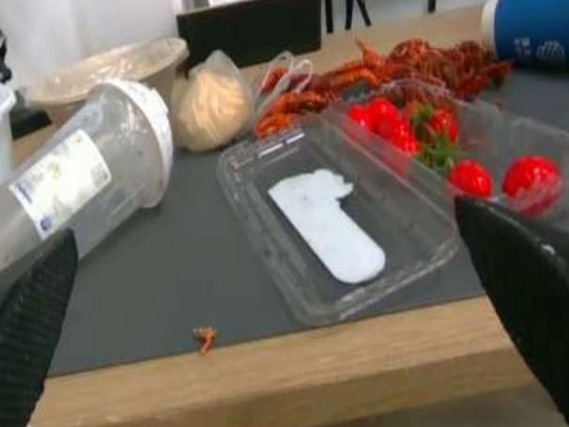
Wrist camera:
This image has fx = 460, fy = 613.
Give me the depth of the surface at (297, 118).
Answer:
47.6 cm.
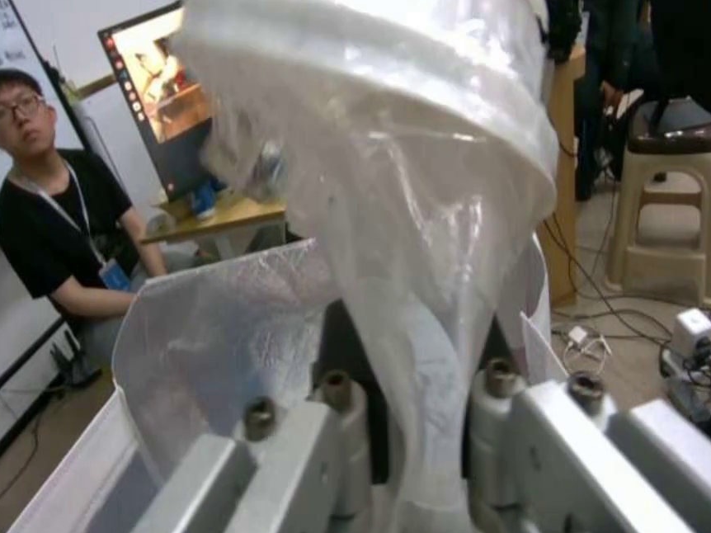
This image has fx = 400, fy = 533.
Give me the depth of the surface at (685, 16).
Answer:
118.4 cm.
